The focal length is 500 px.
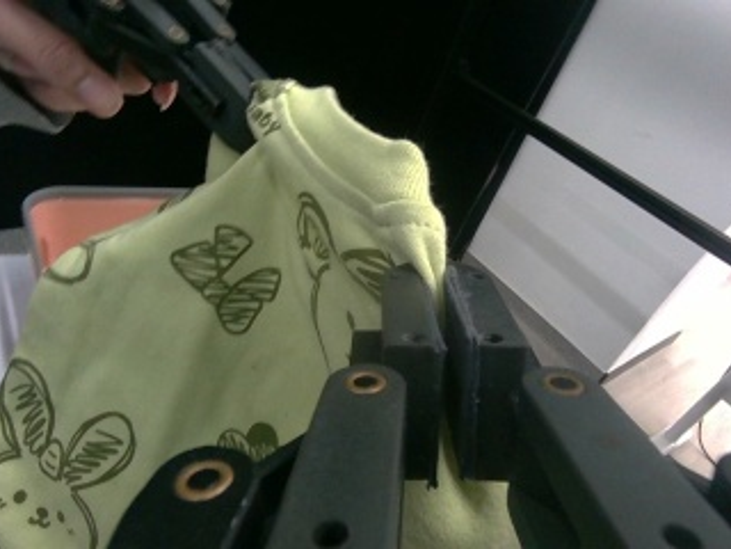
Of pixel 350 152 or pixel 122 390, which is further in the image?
pixel 122 390

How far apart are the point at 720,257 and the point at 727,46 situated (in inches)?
26.53

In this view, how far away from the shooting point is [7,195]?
1.094m

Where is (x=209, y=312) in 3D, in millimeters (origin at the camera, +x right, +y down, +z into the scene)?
(-54, 13, 173)

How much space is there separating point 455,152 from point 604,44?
1.791 feet

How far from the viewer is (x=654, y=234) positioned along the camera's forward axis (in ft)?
5.084

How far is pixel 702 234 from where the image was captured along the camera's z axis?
3.212 feet

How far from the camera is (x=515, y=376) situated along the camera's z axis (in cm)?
7.8

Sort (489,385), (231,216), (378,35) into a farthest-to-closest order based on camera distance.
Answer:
1. (378,35)
2. (231,216)
3. (489,385)

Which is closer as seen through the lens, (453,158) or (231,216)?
(231,216)

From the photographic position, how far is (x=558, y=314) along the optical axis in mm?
1858

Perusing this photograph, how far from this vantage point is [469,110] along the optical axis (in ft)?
5.295

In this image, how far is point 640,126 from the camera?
4.703 feet

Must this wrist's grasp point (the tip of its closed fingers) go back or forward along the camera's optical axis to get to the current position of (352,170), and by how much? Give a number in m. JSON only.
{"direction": "forward", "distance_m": 0.021}

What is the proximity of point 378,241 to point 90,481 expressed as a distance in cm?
13.5

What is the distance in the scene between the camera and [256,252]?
166 mm

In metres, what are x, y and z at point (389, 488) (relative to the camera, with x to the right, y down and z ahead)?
(0.003, 0.023, 0.052)

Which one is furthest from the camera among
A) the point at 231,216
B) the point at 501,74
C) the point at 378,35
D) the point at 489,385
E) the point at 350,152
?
the point at 501,74

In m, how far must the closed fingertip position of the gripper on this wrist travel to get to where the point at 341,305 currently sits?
0.031

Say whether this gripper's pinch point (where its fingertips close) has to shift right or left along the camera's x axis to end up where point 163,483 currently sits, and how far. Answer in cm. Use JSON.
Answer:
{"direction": "left", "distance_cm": 3.7}

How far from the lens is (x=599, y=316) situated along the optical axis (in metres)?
1.736

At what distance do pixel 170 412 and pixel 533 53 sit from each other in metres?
1.614

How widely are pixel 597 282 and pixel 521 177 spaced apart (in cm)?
48.6

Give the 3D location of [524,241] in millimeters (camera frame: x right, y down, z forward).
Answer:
(624, -131, 1924)

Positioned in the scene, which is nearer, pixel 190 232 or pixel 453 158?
pixel 190 232

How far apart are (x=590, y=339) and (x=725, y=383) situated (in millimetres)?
426

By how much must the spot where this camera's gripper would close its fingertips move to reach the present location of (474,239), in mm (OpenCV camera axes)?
(451, -158, 1995)
